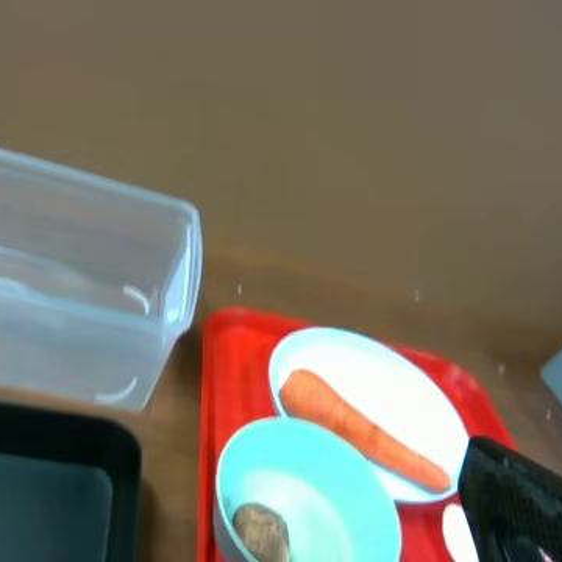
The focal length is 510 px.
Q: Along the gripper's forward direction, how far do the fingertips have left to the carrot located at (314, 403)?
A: 0.239 metres.
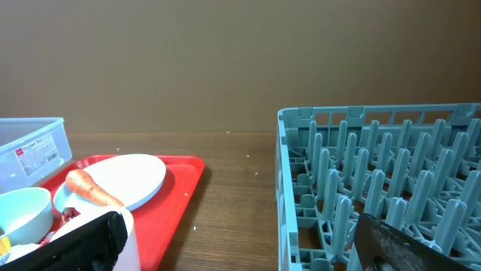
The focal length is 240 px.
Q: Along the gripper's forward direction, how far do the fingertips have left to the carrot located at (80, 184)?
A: 0.263 metres.
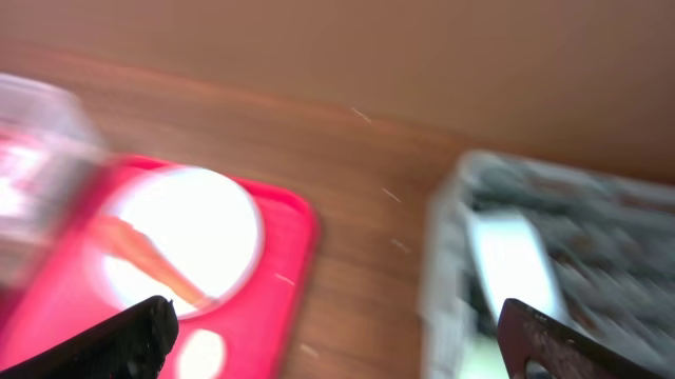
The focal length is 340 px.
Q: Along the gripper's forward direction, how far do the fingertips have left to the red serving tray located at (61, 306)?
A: 0.213 metres.
